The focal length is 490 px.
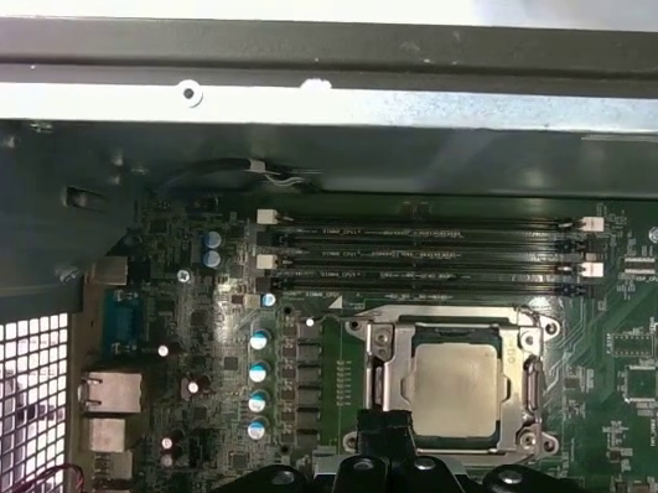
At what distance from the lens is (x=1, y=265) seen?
0.448 feet

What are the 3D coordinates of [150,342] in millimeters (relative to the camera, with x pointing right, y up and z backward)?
(-85, -46, -237)

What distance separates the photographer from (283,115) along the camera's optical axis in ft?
0.29

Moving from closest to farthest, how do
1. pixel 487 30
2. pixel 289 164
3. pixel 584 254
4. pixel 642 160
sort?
pixel 487 30 → pixel 642 160 → pixel 289 164 → pixel 584 254

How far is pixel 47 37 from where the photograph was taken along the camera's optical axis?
0.09 metres

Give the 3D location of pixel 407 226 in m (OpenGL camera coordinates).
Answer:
(0.037, 0.010, -0.234)

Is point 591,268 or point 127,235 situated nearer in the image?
point 591,268

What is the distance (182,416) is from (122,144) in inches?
5.44

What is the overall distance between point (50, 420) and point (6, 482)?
0.03 metres

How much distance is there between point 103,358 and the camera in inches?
8.87

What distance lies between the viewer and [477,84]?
0.285 ft

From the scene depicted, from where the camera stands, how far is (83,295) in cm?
21.0

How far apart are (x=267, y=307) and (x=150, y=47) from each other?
162 mm

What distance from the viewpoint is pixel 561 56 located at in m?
0.09

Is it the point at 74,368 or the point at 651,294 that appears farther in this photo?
the point at 651,294

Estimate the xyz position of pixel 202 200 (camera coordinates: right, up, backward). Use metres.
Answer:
(-0.060, 0.022, -0.236)

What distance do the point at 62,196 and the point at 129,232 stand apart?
94 millimetres

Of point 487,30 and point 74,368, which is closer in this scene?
point 487,30

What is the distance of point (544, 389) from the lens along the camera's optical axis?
0.23 m

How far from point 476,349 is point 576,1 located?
0.649ft

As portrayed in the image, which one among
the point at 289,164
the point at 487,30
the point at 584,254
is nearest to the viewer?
the point at 487,30

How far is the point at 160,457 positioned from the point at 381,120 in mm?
202

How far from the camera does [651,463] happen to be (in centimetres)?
22.8
